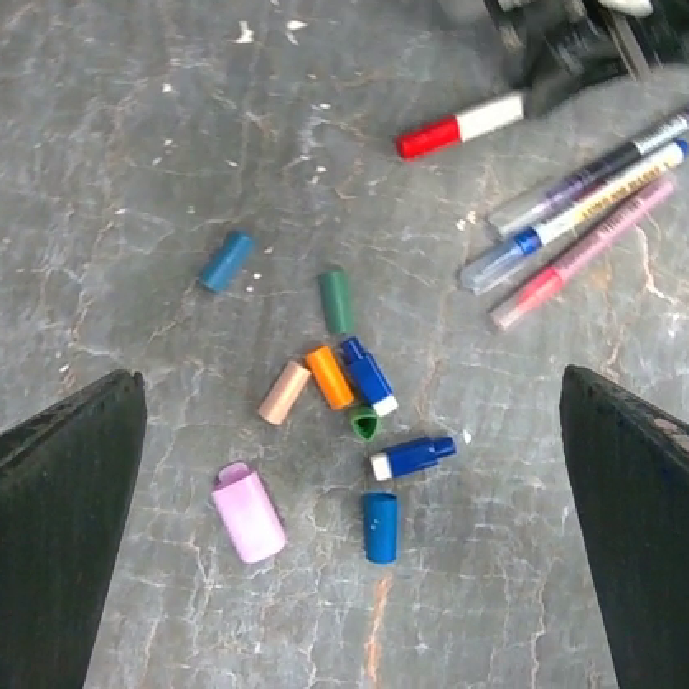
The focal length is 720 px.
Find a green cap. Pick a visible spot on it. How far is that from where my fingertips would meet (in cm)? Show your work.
Where the fingertips would meet: at (349, 384), depth ≈ 14.9 cm
Green cap: at (335, 294), depth ≈ 34.4 cm
Forward = object depth - fingertip depth = 34.4 - 14.9 = 19.5 cm
Right of the fingertips ≈ -0.9 cm
Down from the fingertips ≈ -1.9 cm
Straight-line distance = sqrt(forward^2 + right^2 + down^2) = sqrt(19.5^2 + (-0.9)^2 + (-1.9)^2) = 19.6 cm
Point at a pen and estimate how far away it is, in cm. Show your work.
Position in the image: (495, 264)
Edge pixels: (464, 285), (683, 140)
Apparent span = sqrt((683 - 464)^2 + (285 - 140)^2) = 263 px
Physical span ≈ 13.4 cm
Depth = focal length * physical span / apparent span = 720 * 13.4 / 263 = 36.7 cm
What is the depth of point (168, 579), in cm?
34.5
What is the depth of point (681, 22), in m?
0.233
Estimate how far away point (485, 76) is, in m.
0.358
